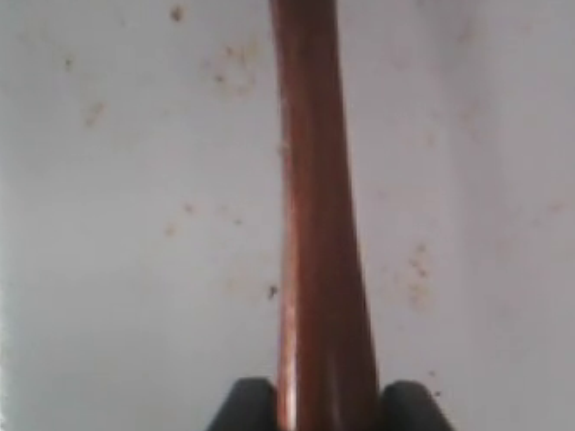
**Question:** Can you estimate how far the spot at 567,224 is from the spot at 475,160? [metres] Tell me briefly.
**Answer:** roughly 0.021 m

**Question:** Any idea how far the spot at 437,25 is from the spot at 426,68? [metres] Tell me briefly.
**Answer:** Approximately 0.008 m.

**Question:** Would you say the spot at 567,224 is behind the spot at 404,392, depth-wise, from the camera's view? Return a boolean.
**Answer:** true

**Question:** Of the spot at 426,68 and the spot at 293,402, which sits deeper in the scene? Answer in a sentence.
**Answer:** My answer is the spot at 426,68.

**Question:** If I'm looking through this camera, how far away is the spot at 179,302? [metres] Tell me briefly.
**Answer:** Close to 0.161 m.

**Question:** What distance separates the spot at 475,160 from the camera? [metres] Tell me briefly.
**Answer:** Approximately 0.154 m.

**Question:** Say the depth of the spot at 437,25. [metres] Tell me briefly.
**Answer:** Depth: 0.150 m.

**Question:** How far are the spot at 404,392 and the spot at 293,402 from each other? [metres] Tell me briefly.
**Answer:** About 0.017 m, straight-line.

